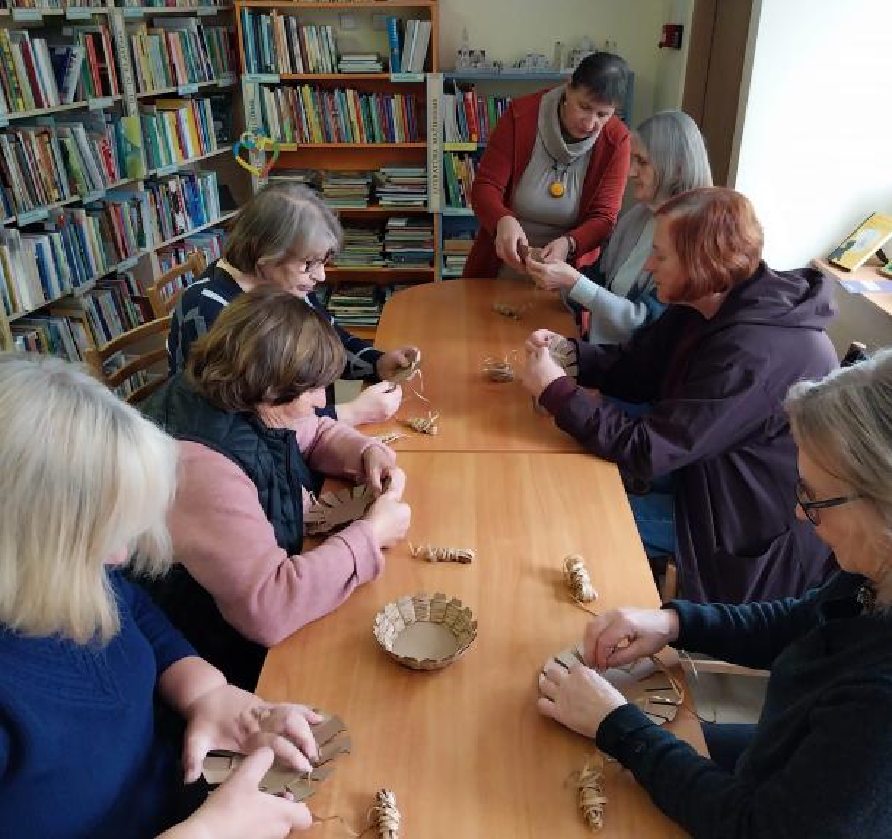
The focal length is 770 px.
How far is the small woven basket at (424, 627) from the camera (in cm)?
117.5
